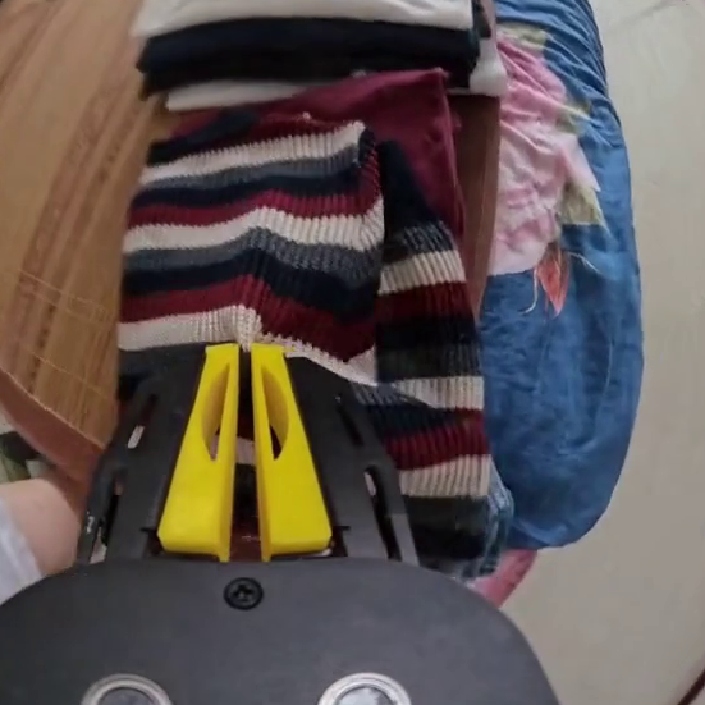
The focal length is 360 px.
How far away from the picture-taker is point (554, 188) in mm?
329

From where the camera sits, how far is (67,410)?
35.9 cm

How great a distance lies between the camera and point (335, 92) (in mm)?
272

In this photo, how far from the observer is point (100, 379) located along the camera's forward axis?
353mm

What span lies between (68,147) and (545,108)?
2.217ft

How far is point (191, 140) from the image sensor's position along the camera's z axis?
289 mm

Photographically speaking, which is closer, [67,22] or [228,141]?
[228,141]

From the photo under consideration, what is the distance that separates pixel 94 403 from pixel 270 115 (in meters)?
0.381

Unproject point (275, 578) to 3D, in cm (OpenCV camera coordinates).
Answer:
(-1.0, 3.5, 5.0)

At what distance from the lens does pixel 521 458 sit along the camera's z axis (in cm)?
33.0

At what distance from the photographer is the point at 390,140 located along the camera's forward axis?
0.264 m

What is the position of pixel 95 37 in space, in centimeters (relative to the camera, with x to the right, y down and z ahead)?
(-45.4, -60.6, 38.8)

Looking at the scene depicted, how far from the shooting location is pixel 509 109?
34.4 centimetres

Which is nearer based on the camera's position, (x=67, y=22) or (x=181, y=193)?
(x=181, y=193)

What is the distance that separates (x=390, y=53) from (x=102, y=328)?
0.444m

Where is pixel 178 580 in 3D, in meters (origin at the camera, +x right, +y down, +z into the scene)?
(-0.024, 0.036, 0.045)

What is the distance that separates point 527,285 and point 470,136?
0.540 feet

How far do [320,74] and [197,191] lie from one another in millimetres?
190

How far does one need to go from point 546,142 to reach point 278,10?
1.049 ft

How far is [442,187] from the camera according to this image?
0.268 m

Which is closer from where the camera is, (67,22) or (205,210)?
(205,210)
